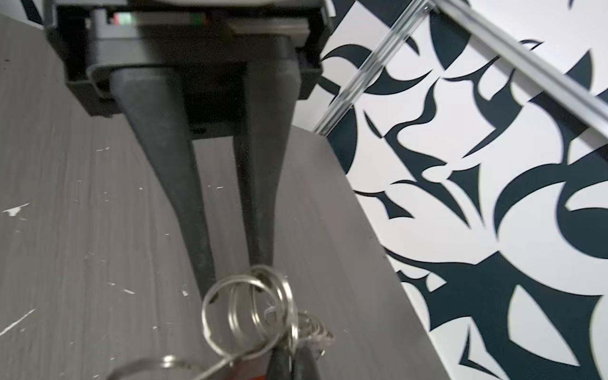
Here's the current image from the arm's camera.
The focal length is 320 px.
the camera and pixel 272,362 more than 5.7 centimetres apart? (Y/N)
Y
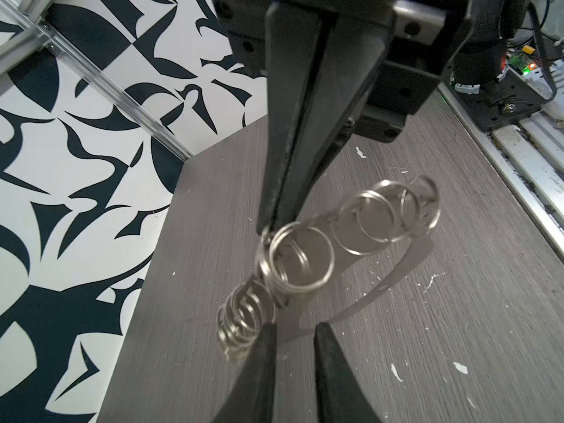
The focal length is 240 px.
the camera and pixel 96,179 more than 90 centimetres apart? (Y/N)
N
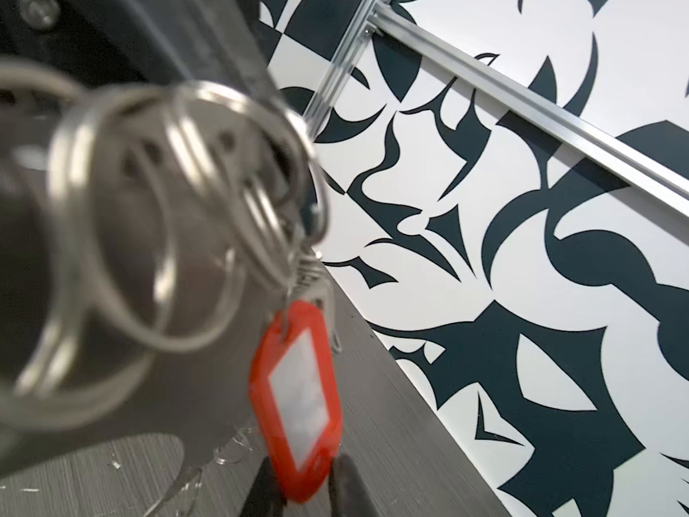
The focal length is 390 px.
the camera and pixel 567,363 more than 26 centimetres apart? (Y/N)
Y
